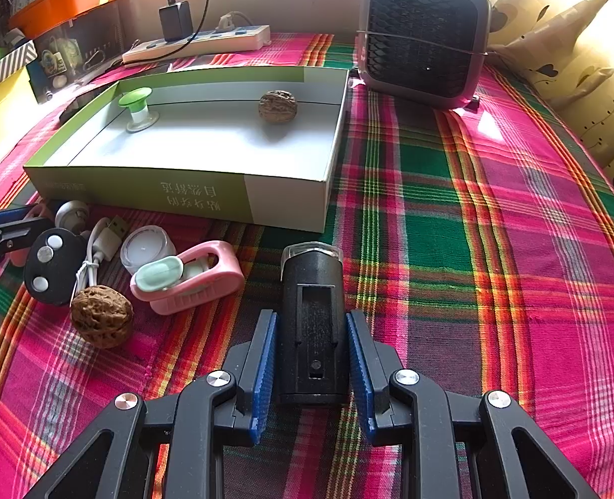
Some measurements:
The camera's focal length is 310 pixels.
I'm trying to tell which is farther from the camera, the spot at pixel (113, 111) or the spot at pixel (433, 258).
spot at pixel (113, 111)
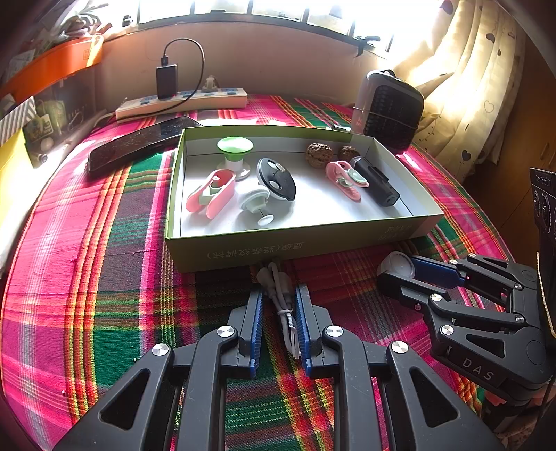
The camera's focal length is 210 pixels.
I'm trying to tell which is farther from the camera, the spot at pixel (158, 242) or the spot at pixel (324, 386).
spot at pixel (158, 242)
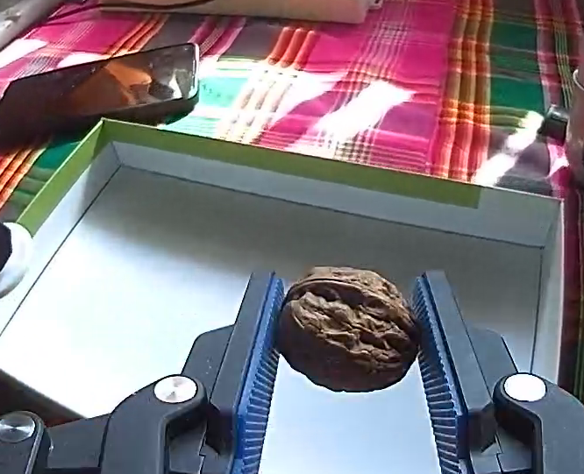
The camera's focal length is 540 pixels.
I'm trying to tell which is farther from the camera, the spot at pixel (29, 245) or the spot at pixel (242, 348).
spot at pixel (29, 245)
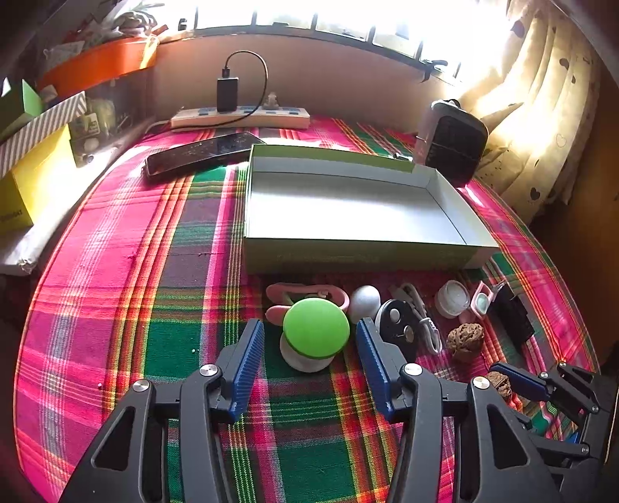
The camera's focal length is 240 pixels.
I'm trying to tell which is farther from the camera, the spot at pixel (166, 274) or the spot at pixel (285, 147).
spot at pixel (285, 147)
